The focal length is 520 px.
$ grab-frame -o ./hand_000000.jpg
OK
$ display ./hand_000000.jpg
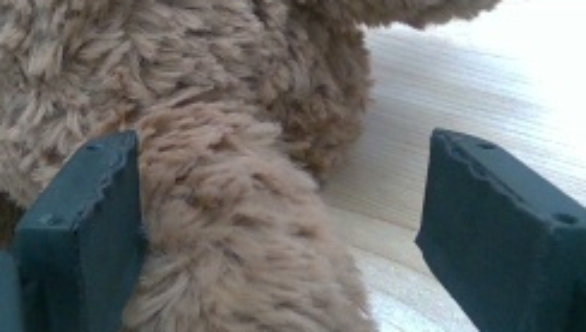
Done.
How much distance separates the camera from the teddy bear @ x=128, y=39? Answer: 11.8 centimeters
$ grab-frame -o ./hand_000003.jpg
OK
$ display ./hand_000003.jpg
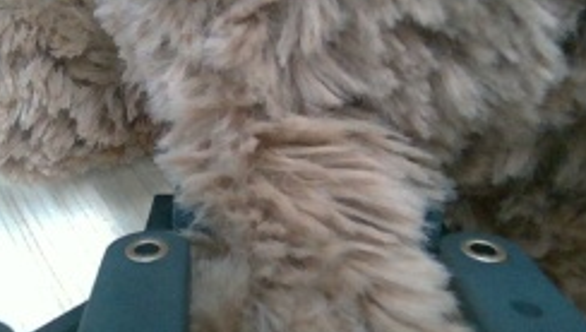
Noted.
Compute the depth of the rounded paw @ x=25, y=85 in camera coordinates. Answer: 12.0 centimeters
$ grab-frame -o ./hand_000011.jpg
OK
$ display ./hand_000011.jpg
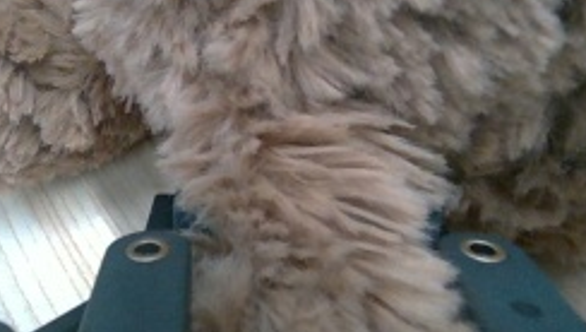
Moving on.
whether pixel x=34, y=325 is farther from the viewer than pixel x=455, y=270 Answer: yes
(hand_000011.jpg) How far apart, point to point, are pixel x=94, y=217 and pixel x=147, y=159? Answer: 2.1 centimeters
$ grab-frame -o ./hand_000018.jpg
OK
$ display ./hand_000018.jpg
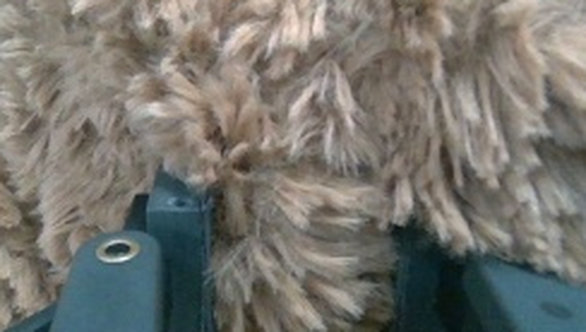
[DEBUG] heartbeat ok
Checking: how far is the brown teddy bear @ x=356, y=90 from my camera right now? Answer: 7.5 centimeters
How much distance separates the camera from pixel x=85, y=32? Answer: 8.7 centimeters
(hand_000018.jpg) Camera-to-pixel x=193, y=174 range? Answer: 7.9 centimeters
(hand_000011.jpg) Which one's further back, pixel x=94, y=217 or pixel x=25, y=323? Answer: pixel x=94, y=217
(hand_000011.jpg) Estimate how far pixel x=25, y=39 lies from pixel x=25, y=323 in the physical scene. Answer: 6.5 centimeters
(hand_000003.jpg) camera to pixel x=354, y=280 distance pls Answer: 6.9 centimeters
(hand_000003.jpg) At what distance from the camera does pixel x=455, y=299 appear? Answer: 7.0 centimeters
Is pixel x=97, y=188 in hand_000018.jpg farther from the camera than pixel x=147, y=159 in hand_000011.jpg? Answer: no
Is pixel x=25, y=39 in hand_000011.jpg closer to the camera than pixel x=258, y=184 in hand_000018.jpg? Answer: no
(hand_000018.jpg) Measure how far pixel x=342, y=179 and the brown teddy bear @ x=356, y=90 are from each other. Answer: 1.3 centimeters
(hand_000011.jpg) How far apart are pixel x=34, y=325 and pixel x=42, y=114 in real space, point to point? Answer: 5.0 centimeters
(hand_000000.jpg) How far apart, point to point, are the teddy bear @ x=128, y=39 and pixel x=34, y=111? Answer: 2.9 centimeters
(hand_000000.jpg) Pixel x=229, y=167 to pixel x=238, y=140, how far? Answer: 1.0 centimeters
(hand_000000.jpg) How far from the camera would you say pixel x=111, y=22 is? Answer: 11.8 centimeters
